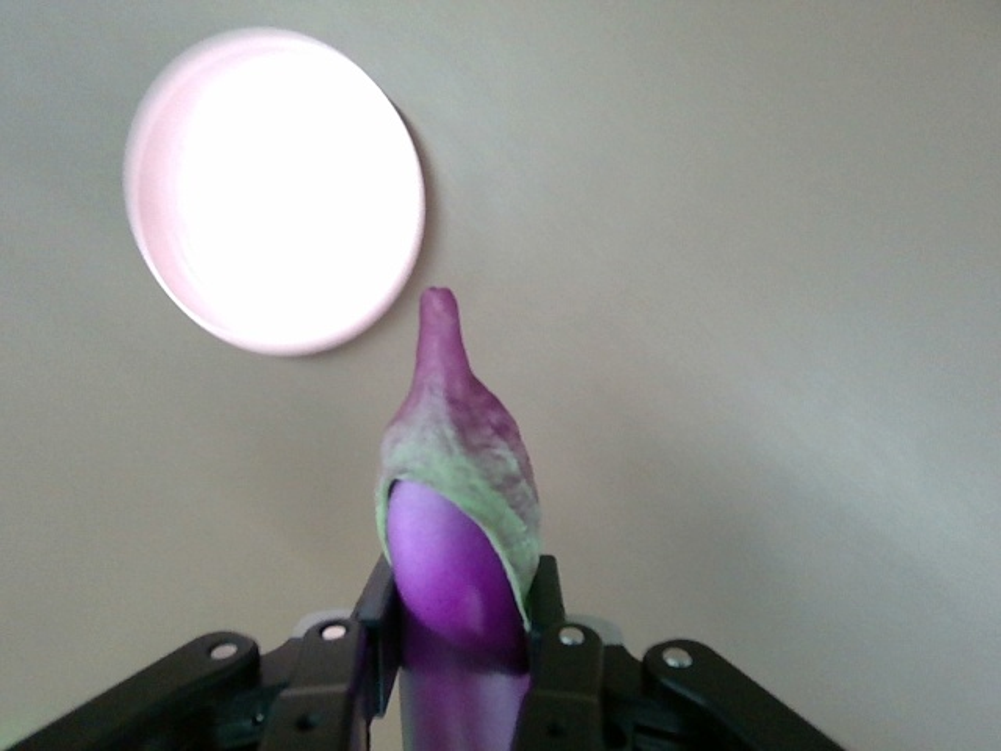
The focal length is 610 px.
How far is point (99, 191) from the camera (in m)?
0.431
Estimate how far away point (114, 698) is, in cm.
9.6
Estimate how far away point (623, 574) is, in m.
0.436
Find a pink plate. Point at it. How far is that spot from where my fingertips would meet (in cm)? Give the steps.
Where the fingertips would meet: pixel (467, 611), depth ~ 16.4 cm
Pink plate: pixel (276, 186), depth ~ 40.9 cm
Forward = object depth - fingertip depth = 40.9 - 16.4 = 24.5 cm
Right of the fingertips ~ -14.5 cm
Down from the fingertips ~ -19.5 cm
Straight-line distance = sqrt(forward**2 + right**2 + down**2) = sqrt(24.5**2 + (-14.5)**2 + (-19.5)**2) = 34.5 cm
